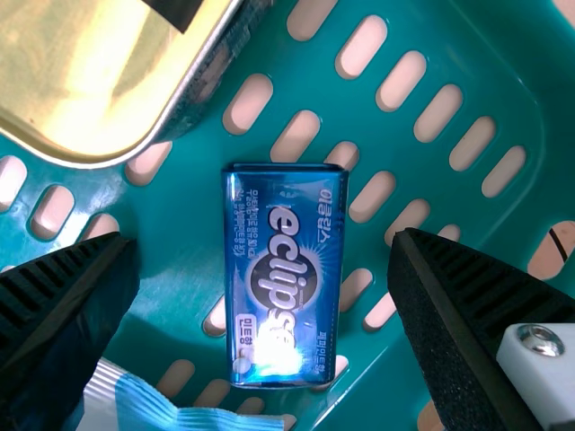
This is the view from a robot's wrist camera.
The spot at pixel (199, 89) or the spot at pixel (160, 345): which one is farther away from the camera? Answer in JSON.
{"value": "spot at pixel (160, 345)"}
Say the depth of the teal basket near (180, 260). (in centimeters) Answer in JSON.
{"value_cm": 13.2}
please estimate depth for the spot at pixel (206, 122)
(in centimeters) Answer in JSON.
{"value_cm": 11.9}
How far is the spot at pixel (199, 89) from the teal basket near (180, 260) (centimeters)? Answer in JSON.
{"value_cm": 7.0}
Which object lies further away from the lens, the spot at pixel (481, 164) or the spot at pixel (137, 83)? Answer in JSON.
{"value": "spot at pixel (481, 164)"}
